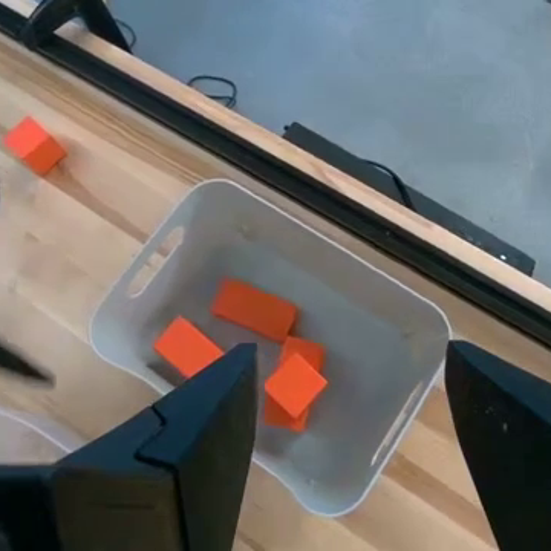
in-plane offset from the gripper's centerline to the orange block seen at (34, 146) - left: 0.239m, up: 0.014m
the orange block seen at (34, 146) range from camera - 0.405m
